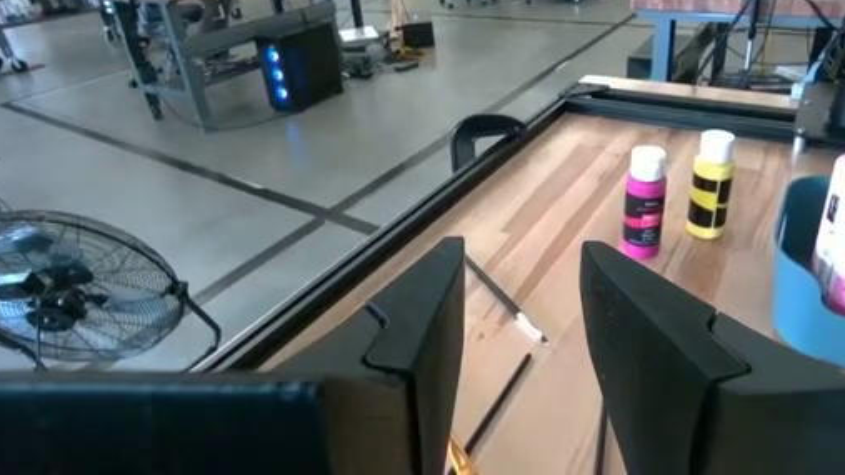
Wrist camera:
Input: To tow the pink jar near (x=647, y=202) further from the centre of the photo, which side of it should the rope be tied to, right or left?
Output: Right
Input: Were the yellow jar near (x=709, y=185) moved across to the gripper's other side, would it appear right of the gripper in the image?
Output: No
Input: Splitting the image down the middle and listing items per half, on which half's list, left or right, does the yellow jar near (x=709, y=185) not appear?
Output: Left
